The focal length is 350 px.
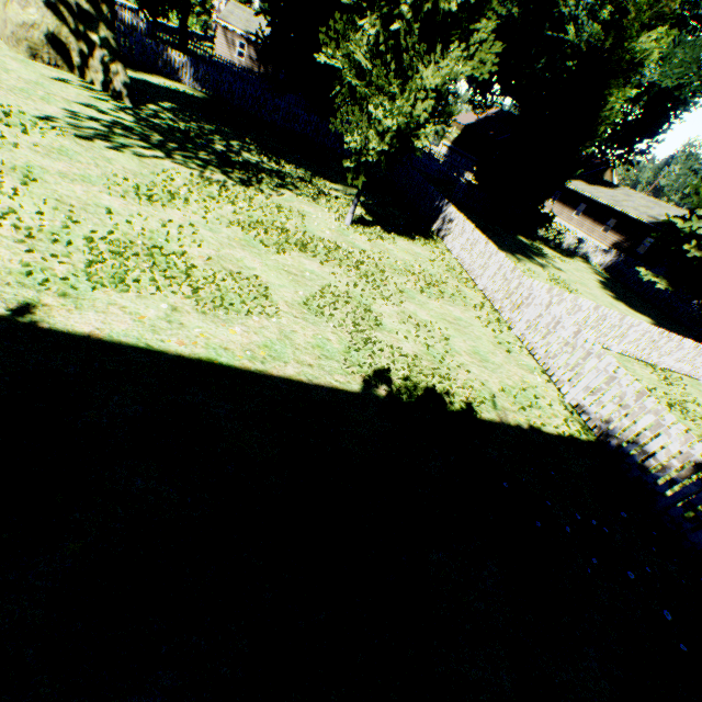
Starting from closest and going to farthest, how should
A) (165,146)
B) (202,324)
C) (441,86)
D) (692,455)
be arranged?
(202,324), (692,455), (441,86), (165,146)

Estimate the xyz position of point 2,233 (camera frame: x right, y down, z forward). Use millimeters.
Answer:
(-4891, -1656, 4930)

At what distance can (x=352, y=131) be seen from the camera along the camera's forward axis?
8.85 meters

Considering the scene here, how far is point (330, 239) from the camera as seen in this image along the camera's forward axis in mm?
9789

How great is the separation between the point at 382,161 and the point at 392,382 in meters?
7.63

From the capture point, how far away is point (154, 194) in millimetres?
7543

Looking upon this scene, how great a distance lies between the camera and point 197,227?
7.12 metres

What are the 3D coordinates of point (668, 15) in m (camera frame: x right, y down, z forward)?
(17.92, -18.91, 19.81)

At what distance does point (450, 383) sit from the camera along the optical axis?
6375 millimetres

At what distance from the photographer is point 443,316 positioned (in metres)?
8.76

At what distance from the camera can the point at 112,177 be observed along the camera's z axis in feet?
24.7

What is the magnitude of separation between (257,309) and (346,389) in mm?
2077

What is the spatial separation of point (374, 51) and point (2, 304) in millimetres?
9746

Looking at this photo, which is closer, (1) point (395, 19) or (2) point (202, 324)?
(2) point (202, 324)

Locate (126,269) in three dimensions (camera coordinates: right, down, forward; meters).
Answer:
(-3.43, -1.25, 5.38)

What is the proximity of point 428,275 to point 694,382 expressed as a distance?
457 inches

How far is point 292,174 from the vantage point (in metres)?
14.6

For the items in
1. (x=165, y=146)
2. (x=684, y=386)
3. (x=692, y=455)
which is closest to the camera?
(x=692, y=455)

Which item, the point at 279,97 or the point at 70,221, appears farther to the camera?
the point at 279,97

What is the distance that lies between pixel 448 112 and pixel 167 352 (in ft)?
28.8

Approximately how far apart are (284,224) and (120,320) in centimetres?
573

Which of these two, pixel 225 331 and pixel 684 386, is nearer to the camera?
pixel 225 331

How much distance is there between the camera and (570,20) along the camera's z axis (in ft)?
97.8
